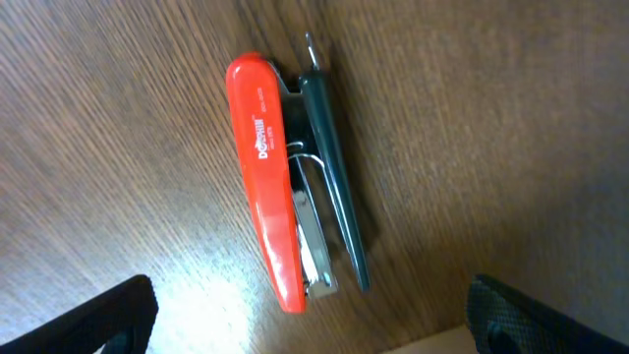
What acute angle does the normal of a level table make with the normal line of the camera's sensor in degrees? 24 degrees
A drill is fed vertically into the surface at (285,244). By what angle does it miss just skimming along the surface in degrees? 82 degrees
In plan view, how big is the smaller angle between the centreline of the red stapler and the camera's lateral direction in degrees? 76 degrees
